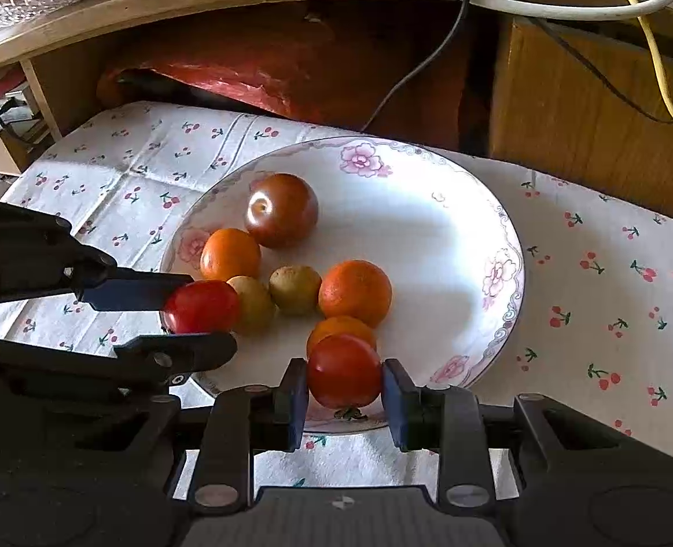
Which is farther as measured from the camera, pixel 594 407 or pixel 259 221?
pixel 259 221

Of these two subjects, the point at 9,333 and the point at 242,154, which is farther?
the point at 242,154

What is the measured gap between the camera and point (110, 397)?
0.368 ft

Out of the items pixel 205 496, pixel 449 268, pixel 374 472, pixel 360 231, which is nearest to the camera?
pixel 205 496

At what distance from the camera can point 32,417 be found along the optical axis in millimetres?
84

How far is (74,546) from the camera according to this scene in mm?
40

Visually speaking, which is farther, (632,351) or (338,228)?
(338,228)

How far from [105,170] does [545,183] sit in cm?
33.5

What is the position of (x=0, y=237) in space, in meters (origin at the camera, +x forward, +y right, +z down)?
(0.123, -0.125, -0.013)

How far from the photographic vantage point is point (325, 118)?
1.049 feet

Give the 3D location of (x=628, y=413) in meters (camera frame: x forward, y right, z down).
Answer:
(0.165, 0.141, 0.069)

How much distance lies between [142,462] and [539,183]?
0.859 ft

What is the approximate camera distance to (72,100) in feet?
1.138

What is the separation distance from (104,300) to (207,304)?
4.5 centimetres

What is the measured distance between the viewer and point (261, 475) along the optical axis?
17.5 cm

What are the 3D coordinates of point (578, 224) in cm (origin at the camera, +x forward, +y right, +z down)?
(23.1, 14.7, -3.0)

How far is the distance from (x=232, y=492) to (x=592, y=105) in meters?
0.266

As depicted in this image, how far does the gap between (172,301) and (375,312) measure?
9.1 centimetres

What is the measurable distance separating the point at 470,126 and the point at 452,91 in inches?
1.44

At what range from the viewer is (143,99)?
0.378 m

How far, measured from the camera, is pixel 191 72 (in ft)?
1.072

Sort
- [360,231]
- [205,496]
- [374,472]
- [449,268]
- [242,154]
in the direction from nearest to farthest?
[205,496]
[374,472]
[449,268]
[360,231]
[242,154]

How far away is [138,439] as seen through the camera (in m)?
0.069
